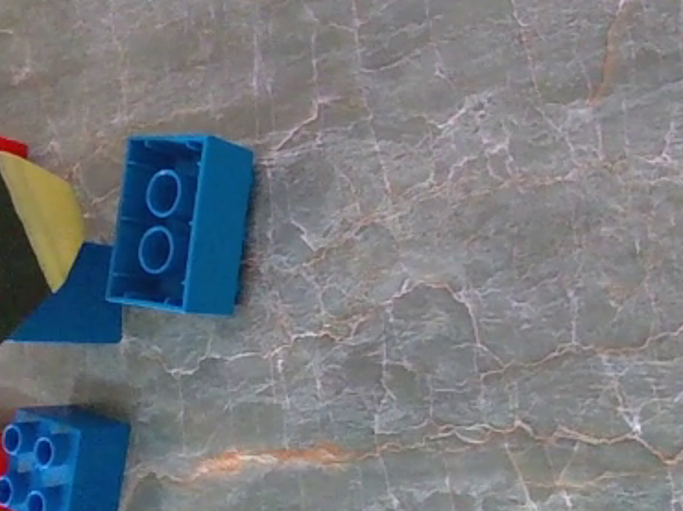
Placing a thin print of this photo face up on a lightbox and looking down, which side would the blue brick located at (69, 451) appear on: left or right?
left

In top-left-origin pixel coordinates, is the y of the blue brick located at (69, 451) minus the y of the blue lego located at (187, 183) positive or negative?
positive

Would a left-to-right scan of this photo reach the blue brick located at (69, 451) before the blue lego located at (187, 183)?
yes

Sweeping upward from the bottom border of the picture, would the blue brick located at (69, 451) be reached after the blue lego located at (187, 183)?
no

